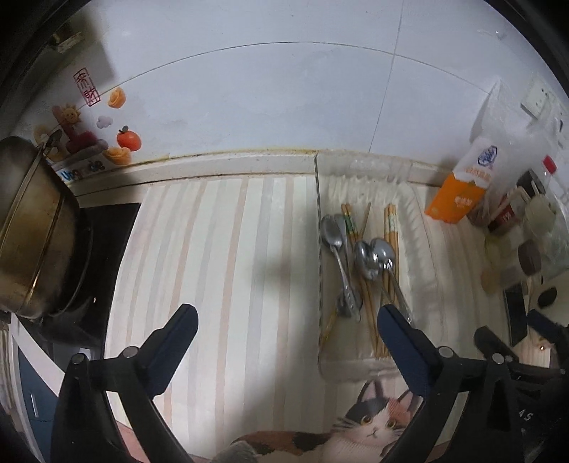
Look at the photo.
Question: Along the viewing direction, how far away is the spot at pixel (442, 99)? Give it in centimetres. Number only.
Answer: 20.9

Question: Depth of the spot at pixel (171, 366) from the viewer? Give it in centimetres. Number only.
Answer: 7.7

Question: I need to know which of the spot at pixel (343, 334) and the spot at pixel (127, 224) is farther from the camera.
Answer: spot at pixel (127, 224)

